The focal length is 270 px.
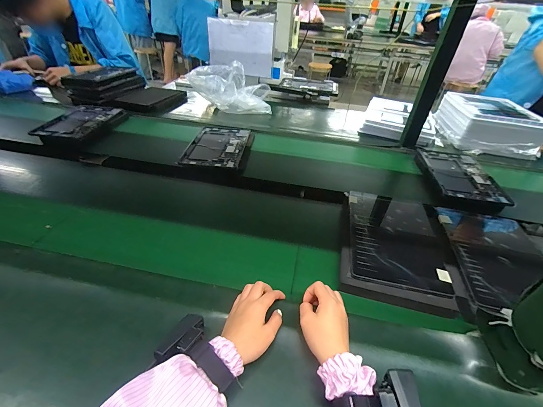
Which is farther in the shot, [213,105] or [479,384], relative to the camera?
[213,105]

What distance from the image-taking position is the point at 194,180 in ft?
2.444

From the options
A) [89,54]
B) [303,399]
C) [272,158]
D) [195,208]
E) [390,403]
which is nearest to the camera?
[390,403]

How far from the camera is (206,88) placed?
109.8 cm

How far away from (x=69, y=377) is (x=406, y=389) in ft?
1.363

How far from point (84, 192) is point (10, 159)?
0.338 metres

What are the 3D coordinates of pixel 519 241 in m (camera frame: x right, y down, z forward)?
(0.481, 0.074, 0.514)

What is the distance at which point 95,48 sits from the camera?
4.008ft

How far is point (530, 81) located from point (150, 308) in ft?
4.690

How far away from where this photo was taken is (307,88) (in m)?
1.260

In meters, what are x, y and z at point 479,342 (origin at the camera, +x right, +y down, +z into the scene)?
(0.307, 0.205, 0.390)

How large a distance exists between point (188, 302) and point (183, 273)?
0.120 m

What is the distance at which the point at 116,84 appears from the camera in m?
1.056

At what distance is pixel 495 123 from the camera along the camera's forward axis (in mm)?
838

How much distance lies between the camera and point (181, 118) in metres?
1.030

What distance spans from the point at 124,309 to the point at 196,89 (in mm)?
944

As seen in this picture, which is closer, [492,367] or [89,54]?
[492,367]

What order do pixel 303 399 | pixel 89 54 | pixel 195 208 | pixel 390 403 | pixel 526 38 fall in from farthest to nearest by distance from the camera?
pixel 89 54
pixel 526 38
pixel 195 208
pixel 303 399
pixel 390 403

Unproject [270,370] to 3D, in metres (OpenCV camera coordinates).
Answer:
(-0.001, 0.228, 0.361)

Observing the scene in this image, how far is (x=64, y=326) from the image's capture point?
0.394m

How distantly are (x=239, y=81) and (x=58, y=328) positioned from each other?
93.8 centimetres

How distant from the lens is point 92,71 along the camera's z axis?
1.108 metres

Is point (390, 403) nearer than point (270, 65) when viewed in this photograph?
Yes
